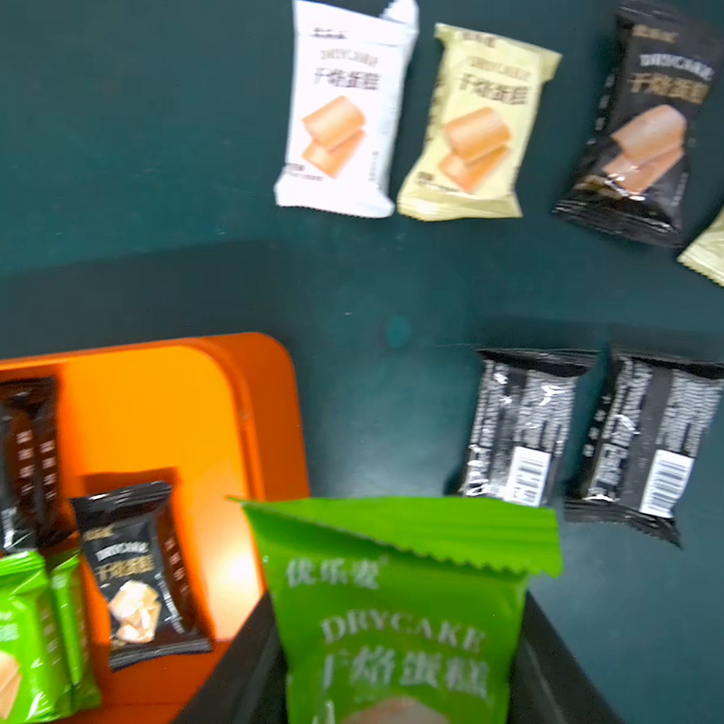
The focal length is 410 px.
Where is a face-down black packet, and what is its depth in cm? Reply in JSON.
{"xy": [661, 393], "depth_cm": 17.5}
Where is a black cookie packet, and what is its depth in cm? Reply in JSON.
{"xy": [520, 428], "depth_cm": 18.3}
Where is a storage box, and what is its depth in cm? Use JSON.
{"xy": [183, 405], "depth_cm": 21.6}
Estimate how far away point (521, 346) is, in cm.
19.7
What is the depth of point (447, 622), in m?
0.067
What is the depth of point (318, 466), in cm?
21.0
